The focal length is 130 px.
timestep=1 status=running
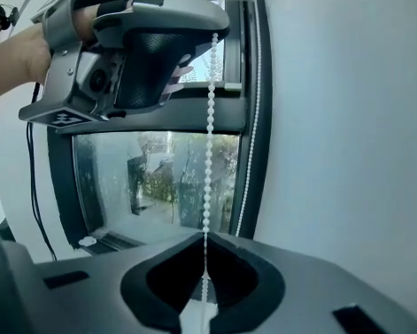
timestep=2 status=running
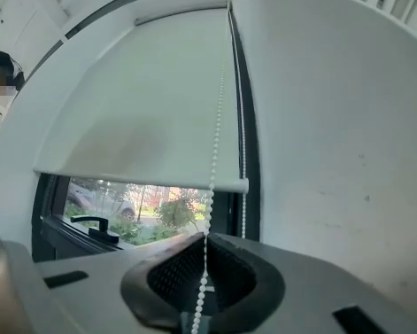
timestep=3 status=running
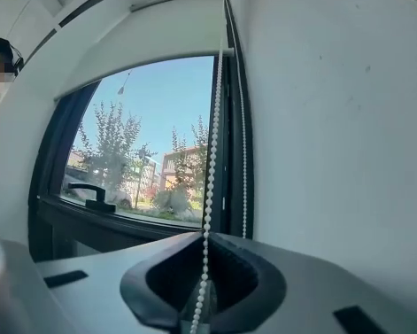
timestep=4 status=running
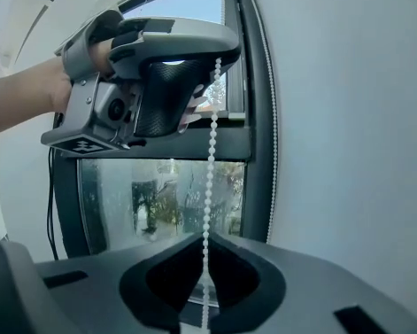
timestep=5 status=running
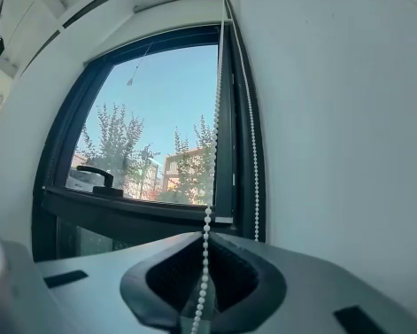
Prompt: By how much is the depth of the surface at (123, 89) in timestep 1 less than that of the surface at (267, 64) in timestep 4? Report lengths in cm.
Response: 10.0

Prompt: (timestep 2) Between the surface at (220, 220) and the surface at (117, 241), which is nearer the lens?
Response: surface at (220, 220)

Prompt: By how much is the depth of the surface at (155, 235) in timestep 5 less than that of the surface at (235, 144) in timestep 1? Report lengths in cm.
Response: 4.8

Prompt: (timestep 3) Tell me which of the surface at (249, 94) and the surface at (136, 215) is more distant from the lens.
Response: surface at (136, 215)

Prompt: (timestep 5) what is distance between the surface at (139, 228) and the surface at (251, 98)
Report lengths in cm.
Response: 35.9

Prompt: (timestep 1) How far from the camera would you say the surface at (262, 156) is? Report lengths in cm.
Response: 20.2

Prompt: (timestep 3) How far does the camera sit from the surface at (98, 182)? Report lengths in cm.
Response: 35.1

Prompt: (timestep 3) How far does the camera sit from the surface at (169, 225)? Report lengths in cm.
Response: 26.8

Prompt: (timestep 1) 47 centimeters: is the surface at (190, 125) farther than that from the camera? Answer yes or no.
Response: No.

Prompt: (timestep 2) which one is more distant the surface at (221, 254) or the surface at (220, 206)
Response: surface at (220, 206)

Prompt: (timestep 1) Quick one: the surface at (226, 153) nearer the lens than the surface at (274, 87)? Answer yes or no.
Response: No.

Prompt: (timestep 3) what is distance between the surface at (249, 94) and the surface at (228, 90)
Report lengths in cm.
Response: 8.5

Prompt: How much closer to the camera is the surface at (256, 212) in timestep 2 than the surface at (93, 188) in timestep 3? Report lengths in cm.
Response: 9.9

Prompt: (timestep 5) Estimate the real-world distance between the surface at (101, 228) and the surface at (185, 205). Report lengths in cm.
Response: 23.1

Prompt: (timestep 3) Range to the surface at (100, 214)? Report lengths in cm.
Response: 27.1

